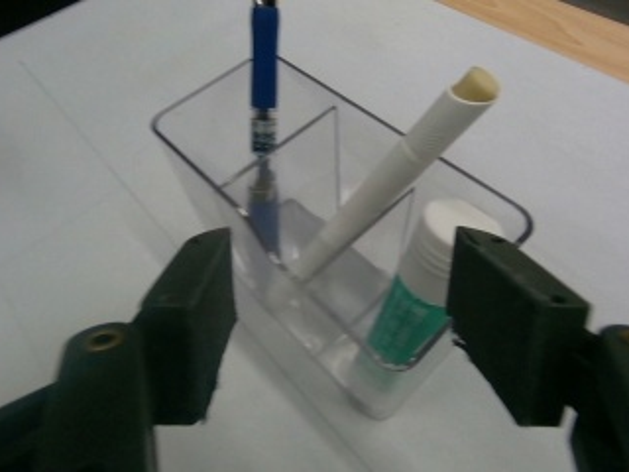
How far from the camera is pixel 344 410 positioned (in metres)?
0.196

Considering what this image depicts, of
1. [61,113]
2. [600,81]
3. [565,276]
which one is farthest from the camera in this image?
[61,113]

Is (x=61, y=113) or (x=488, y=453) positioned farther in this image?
(x=61, y=113)

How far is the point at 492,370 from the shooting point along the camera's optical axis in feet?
0.273

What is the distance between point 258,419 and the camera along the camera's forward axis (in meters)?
0.196

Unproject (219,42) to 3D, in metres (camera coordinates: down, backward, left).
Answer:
(-0.165, -0.361, 0.081)

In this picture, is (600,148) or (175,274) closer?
(175,274)

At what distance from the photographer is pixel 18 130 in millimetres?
317

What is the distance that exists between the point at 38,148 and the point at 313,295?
0.277 meters

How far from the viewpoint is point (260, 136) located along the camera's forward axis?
0.188 metres

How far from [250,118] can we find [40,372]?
0.168 m

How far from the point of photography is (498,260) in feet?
0.272

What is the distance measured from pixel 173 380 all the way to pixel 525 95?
31.1cm

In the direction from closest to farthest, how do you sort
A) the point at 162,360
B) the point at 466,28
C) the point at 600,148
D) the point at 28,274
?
1. the point at 162,360
2. the point at 28,274
3. the point at 600,148
4. the point at 466,28

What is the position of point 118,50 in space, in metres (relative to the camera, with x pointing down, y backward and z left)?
(-0.162, -0.365, 0.170)

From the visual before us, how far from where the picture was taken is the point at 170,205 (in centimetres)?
26.8

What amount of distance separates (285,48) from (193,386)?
1.091 ft

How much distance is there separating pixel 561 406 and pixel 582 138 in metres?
0.255

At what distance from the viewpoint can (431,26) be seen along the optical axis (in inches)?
13.82

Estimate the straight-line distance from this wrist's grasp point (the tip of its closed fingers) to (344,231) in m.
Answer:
0.048

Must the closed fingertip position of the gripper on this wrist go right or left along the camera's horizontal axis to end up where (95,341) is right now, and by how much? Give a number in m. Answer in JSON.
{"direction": "left", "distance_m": 0.039}

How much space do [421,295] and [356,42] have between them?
0.891 feet

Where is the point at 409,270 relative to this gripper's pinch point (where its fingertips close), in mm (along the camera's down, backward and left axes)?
(5, -29, -25)

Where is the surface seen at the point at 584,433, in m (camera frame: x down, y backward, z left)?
(0.031, -0.067, -0.042)

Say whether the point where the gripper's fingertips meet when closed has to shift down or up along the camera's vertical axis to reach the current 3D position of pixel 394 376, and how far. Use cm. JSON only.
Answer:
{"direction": "down", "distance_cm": 3.4}

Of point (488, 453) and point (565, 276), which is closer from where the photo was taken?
point (488, 453)

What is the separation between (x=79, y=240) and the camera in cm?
25.8
